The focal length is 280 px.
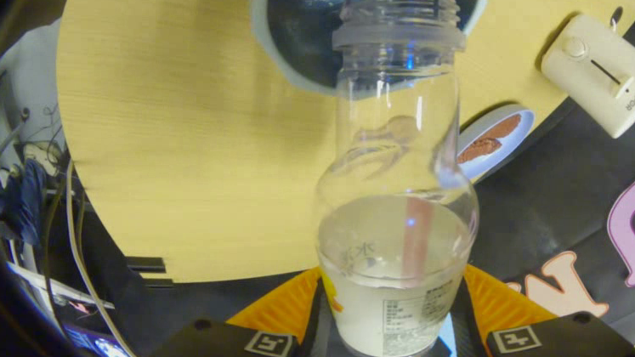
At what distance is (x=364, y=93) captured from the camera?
7.8cm

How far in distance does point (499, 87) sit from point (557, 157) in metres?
0.478

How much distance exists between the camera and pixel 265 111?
0.783ft

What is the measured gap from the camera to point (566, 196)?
1.696ft

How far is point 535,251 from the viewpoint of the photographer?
576 millimetres

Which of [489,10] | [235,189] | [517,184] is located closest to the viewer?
[489,10]

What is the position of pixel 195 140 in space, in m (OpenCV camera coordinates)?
(-0.118, -0.037, 0.245)

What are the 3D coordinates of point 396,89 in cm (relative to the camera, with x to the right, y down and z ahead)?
(2.2, -2.9, 7.3)

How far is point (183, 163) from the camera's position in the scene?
0.264m

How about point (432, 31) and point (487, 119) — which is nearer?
point (432, 31)

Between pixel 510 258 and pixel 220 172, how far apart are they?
790mm

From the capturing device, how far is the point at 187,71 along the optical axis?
18.5 cm

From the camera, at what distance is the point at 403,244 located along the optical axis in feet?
0.266

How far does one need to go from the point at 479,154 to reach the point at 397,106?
0.431m

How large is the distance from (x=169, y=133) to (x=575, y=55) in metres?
0.472

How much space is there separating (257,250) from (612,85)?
0.610 metres

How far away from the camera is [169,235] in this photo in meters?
0.368

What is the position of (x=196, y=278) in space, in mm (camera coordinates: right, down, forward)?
(-278, 247, 531)

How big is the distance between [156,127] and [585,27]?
511 mm

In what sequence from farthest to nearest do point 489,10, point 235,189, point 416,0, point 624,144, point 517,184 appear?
point 517,184 > point 624,144 > point 235,189 > point 489,10 > point 416,0

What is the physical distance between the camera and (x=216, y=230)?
38.5cm

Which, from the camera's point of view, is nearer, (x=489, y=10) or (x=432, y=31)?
(x=432, y=31)

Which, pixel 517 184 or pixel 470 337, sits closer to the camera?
pixel 470 337
